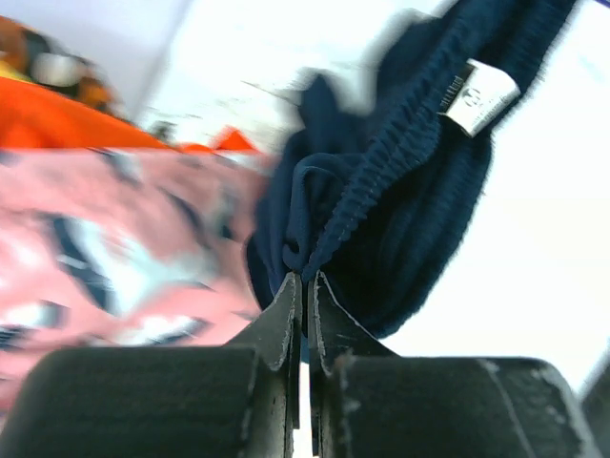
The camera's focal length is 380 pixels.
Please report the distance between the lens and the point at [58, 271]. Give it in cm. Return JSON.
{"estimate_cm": 18.2}

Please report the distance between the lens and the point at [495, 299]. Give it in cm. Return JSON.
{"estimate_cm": 44.0}

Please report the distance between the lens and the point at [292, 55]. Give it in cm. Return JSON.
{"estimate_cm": 53.2}

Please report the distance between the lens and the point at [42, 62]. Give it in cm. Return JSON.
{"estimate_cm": 30.8}

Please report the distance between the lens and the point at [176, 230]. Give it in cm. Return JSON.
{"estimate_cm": 23.7}

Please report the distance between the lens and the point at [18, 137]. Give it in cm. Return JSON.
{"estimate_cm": 19.5}

